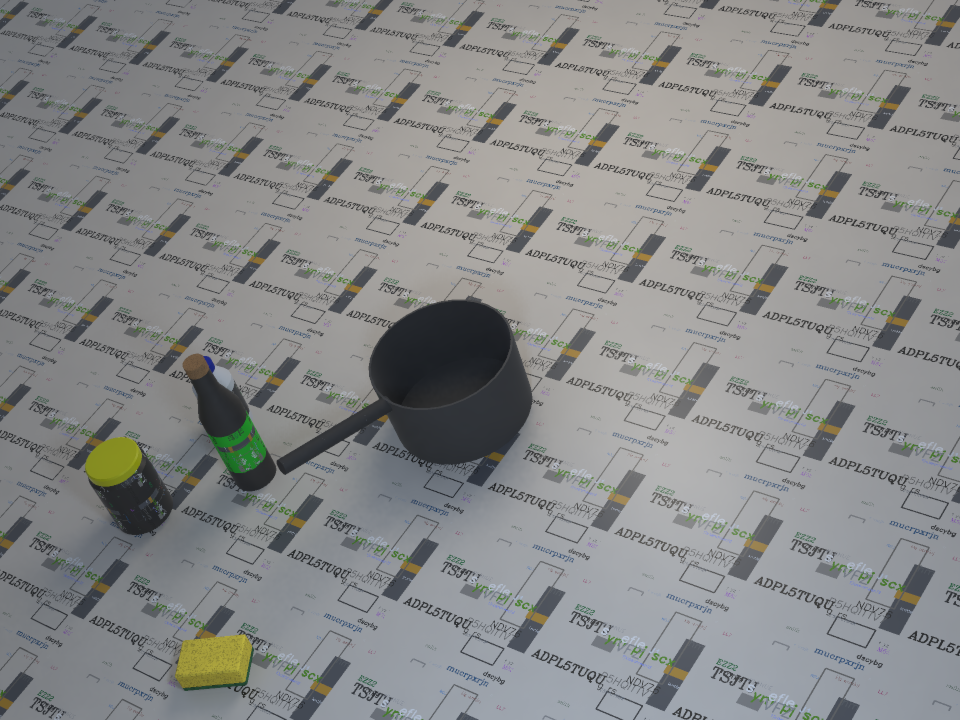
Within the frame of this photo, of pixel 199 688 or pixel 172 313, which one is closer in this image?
pixel 199 688

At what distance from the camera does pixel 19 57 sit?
3466mm

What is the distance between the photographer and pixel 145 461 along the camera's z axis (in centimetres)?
245.7

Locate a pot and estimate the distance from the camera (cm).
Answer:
[437,375], 255.9 cm

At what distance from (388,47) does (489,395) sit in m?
0.992

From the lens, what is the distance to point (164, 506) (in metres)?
2.499

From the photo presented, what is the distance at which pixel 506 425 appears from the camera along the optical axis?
2.423 meters

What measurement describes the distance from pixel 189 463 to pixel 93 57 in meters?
1.122

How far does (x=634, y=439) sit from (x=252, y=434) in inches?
20.20

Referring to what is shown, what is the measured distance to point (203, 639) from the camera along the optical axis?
7.562ft

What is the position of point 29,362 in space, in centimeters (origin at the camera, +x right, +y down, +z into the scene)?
(-69.9, 0.4, 283.1)

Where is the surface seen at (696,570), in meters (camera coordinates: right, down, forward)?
(0.262, 0.255, 2.211)

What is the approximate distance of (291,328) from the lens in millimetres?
2718

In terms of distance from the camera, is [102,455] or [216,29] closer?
[102,455]

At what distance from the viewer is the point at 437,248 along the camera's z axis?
2.753 meters

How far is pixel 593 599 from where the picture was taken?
2.224 metres

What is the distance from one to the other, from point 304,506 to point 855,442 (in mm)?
735

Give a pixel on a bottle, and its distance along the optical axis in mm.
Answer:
(230, 428), 2421 mm

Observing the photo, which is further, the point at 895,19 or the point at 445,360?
the point at 895,19
